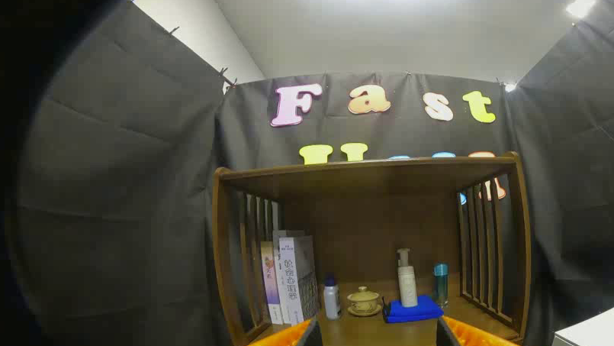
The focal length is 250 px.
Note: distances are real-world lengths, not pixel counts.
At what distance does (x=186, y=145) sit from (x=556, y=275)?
71.86 inches

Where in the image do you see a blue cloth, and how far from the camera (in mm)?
(413, 309), 452 mm

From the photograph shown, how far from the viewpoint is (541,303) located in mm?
602

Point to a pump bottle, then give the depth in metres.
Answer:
[407, 279], 0.525 metres

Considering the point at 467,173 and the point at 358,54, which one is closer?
the point at 467,173

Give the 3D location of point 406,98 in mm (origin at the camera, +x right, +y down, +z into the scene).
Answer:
(521, -496, 1269)

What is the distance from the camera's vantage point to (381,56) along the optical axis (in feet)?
7.834

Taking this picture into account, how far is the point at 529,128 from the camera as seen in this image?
3.080 ft

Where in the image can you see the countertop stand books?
(290, 277)

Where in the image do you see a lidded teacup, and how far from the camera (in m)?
(364,301), 0.503 m

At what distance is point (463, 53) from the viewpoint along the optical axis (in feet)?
6.459

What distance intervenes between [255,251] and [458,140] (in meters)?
1.130

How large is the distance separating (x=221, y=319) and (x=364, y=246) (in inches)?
29.79

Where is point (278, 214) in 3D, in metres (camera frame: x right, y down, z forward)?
(-0.085, 0.134, 0.722)

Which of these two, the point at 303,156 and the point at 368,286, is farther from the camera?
the point at 303,156

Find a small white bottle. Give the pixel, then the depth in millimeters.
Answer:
[332,299], 515 millimeters

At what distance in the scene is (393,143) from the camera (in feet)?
3.855

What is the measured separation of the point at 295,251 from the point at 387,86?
1223 millimetres

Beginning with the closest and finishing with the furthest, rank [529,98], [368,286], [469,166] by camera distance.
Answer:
[469,166] → [368,286] → [529,98]

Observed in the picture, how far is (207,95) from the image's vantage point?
1341 millimetres

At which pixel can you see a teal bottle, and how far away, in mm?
[441,282], 488 mm

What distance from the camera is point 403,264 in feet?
1.824

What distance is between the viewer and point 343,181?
0.490m
